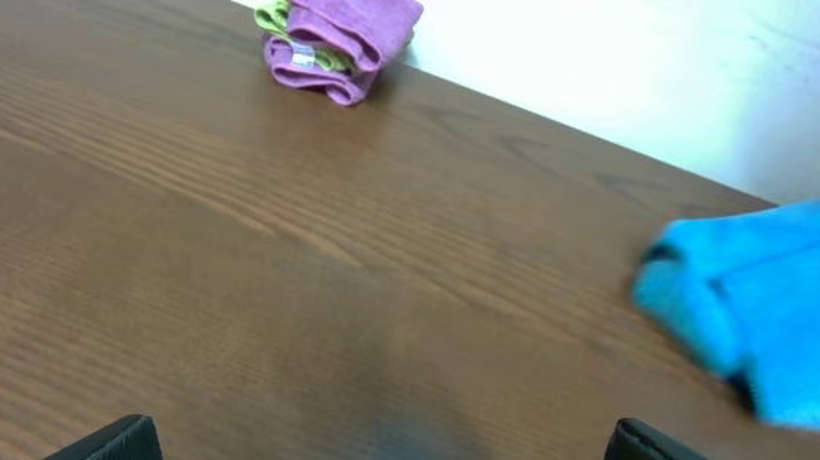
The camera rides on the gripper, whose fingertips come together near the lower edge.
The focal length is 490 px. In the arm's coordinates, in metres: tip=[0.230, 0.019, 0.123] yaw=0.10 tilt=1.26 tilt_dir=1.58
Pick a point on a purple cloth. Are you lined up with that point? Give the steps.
Purple cloth: pixel (363, 27)
Spot straight below the gripper: below the image
Gap right in the image ≈ 0.001 m
Gap up in the image ≈ 0.396 m
Image right, in the arm's axes = (cos(yaw), sin(yaw)) = (cos(0.10), sin(0.10)) = (0.995, 0.100)
Image up, in the arm's axes = (-sin(yaw), cos(yaw)) = (-0.100, 0.995)
Move = gap right × image right + gap up × image up = 0.001 × (0.995, 0.100) + 0.396 × (-0.100, 0.995) = (-0.039, 0.394) m
Target = tip + move = (0.230, 0.019) + (-0.039, 0.394) = (0.191, 0.413) m
Distance to move = √((-0.039)² + 0.394²) = 0.396 m
Lined up (within 0.02 m)? 0.396 ≥ 0.02, so no
